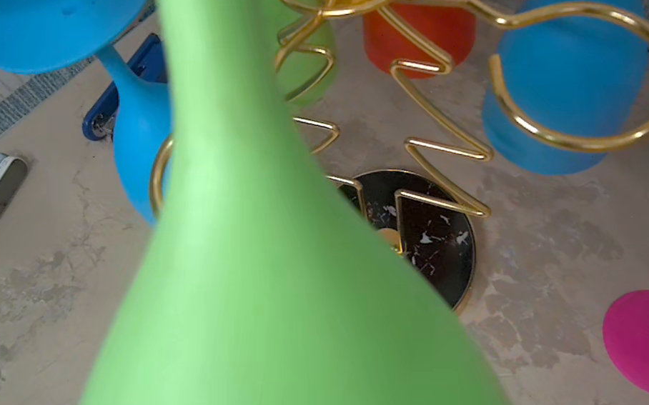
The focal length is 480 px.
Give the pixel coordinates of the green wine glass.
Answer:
(286, 361)

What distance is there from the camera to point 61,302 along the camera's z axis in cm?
48.9

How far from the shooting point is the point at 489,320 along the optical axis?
1.333ft

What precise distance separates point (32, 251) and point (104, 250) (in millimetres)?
90

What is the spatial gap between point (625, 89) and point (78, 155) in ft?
1.84

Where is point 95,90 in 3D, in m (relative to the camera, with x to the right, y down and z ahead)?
(-0.304, -0.139, 0.629)

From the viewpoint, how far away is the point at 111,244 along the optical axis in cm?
51.1

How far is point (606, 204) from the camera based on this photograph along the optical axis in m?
0.43

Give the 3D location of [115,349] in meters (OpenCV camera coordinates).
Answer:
(-0.028, 0.018, 0.064)

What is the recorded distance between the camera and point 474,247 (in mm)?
417

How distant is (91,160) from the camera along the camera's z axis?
57.3 centimetres

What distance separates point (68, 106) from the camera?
2.051 ft

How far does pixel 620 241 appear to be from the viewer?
0.42 metres
